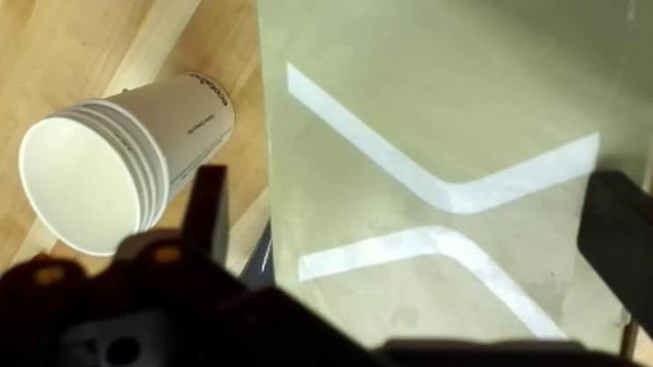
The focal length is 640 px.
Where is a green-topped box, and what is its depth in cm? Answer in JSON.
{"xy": [477, 26], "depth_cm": 16.9}
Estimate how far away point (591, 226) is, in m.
0.155
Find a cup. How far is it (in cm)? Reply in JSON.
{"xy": [114, 152], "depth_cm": 31.4}
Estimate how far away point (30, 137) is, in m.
0.335
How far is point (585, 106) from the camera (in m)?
0.163
